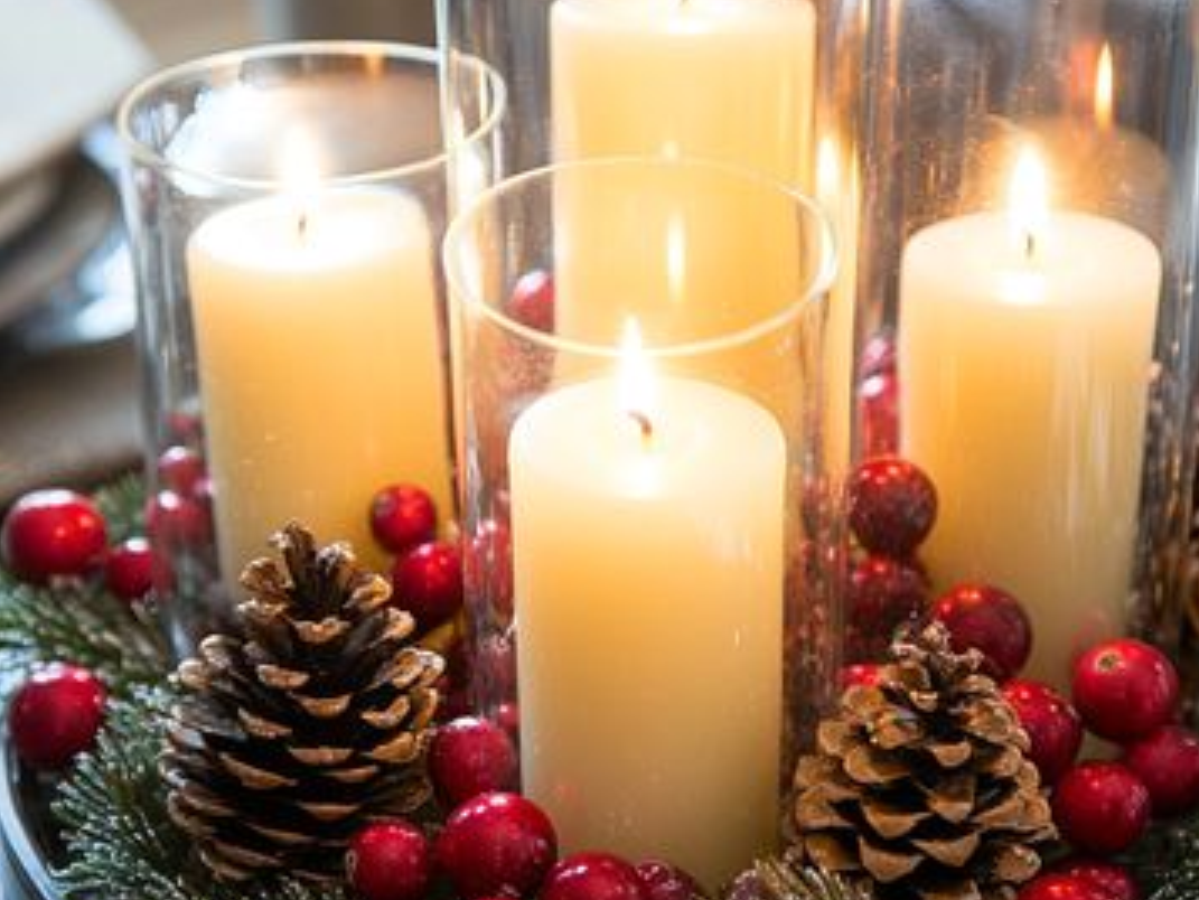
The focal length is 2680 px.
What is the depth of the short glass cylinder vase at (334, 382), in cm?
74.2
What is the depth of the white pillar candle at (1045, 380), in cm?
70.8
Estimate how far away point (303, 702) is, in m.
0.657
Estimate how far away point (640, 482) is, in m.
0.641
